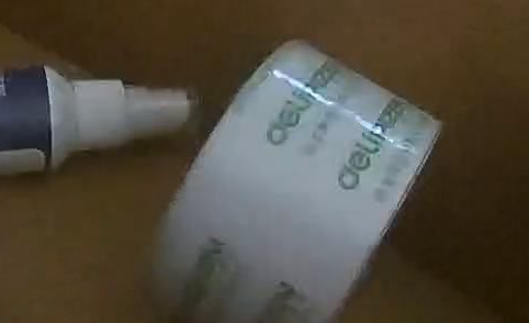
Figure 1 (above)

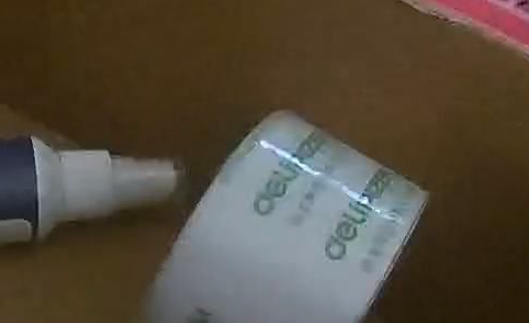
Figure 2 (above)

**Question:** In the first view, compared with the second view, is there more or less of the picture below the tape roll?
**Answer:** more

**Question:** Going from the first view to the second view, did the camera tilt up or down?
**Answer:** up

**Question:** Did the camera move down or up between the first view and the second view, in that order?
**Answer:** up

